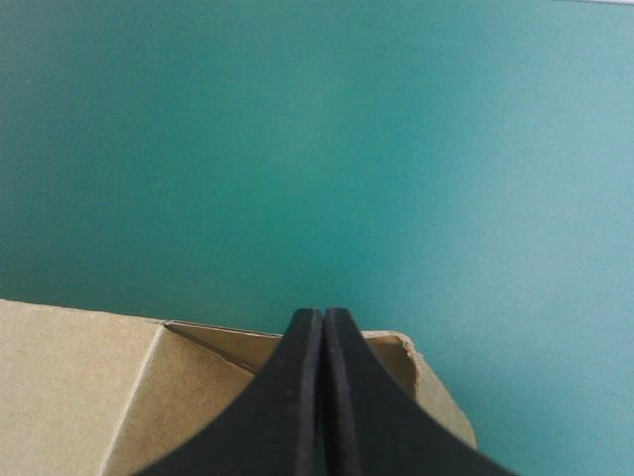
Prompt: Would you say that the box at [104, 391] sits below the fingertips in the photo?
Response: Yes.

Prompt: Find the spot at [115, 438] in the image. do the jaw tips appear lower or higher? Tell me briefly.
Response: The jaw tips are higher in the image.

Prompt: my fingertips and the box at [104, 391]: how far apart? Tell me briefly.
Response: Straight-line range from the fingertips to the box: 13.2 centimeters.

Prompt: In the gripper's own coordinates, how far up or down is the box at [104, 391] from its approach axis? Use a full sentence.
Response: The TCP, moving up or down in the gripper frame to center on the box at [104, 391], needs to go 7.0 centimeters down.

